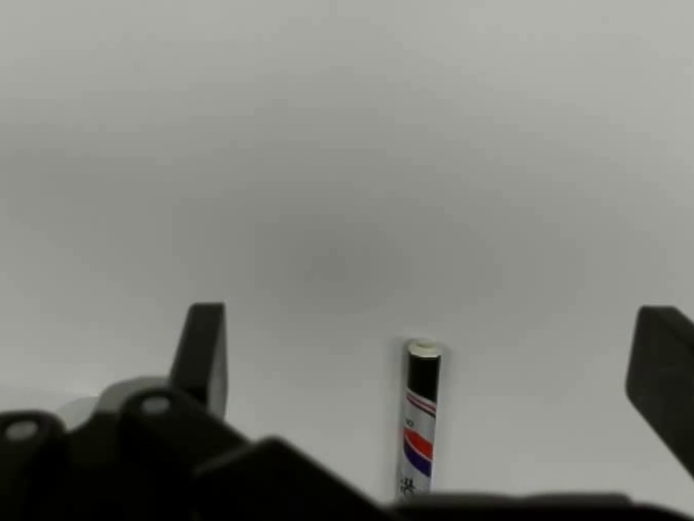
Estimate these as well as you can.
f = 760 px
Along the camera's viewing axis, the point at (298,296) is 37.8 cm out.
Along the camera's viewing axis, the pen seen at (421,421) is 39.7 cm out.
Along the camera's viewing axis, the point at (495,474) is 41.0 cm out.
Along the camera's viewing axis, the point at (675,38) is 35.5 cm out.
Along the camera's viewing axis, the point at (65,359) is 38.0 cm out.
Along the camera's viewing axis, the point at (291,363) is 38.7 cm out.
The camera's distance to the point at (549,340) comes out to 39.2 cm.
From where the picture was taken, the point at (478,487) is about 41.2 cm away.
